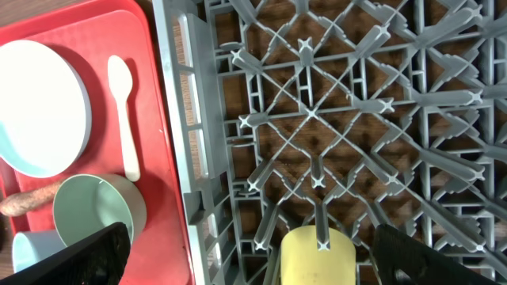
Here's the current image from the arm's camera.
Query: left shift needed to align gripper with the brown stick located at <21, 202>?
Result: Yes.
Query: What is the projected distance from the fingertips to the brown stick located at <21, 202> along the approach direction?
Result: 0.232 metres.
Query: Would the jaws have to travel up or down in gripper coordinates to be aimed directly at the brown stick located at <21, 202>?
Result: Down.
